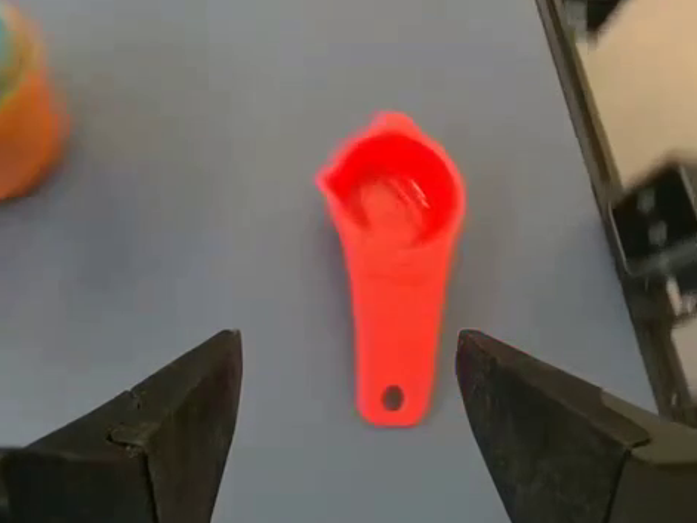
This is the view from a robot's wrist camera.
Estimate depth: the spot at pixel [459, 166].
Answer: around 0.291 m
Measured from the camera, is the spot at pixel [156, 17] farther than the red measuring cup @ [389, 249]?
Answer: yes
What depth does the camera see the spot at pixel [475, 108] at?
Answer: around 0.316 m
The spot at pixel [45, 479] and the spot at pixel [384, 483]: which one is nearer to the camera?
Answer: the spot at pixel [45, 479]
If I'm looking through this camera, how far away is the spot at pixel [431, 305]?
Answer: around 0.216 m
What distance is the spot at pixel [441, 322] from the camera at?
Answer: around 0.242 m
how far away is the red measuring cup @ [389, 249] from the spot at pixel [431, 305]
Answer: around 0.031 m
